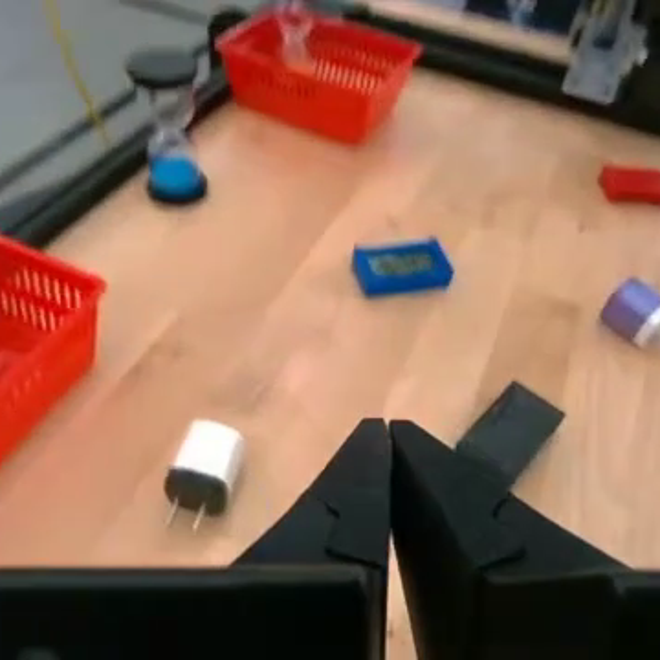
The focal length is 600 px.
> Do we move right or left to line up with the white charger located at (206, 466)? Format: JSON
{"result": "left"}
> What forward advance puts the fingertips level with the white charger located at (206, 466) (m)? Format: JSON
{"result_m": 0.138}
